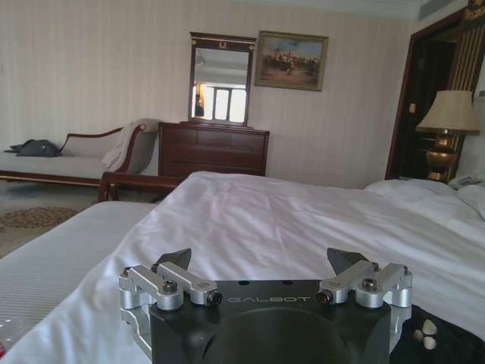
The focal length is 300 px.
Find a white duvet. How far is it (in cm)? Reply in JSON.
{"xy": [250, 227], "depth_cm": 89.8}
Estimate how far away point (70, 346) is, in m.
0.375
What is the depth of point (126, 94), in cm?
347.3
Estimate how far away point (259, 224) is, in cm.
92.6
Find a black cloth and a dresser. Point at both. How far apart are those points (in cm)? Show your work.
Black cloth: at (32, 148), depth: about 327.0 cm
Dresser: at (192, 147), depth: about 315.3 cm
Difference across the image: about 178.5 cm
Depth difference = 327.0 - 315.3 = 11.7 cm
Distance = sqrt(difference across the image^2 + depth difference^2) = sqrt(178.5^2 + 11.7^2) = 178.9 cm
